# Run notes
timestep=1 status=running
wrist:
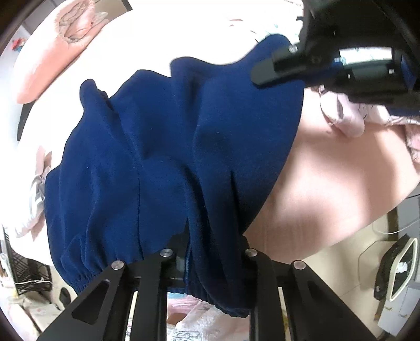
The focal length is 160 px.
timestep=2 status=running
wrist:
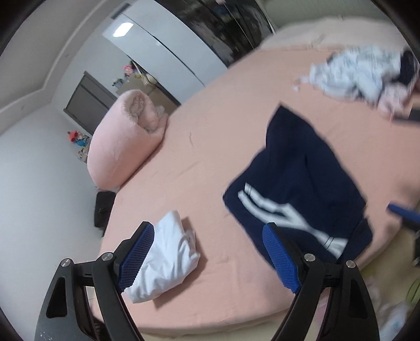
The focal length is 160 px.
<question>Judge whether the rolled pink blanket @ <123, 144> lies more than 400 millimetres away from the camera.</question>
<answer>yes</answer>
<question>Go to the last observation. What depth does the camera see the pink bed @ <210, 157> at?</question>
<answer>483 millimetres</answer>
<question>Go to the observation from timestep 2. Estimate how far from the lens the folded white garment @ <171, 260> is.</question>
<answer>267 millimetres</answer>
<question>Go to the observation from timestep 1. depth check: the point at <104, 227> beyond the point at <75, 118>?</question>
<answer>no</answer>
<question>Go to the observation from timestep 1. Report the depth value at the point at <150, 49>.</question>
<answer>293 millimetres</answer>
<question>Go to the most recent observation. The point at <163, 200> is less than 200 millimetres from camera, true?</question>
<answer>no</answer>
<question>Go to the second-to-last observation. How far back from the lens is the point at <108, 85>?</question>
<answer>287 millimetres</answer>
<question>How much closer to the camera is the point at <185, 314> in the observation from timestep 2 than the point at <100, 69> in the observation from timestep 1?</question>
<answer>105 millimetres</answer>
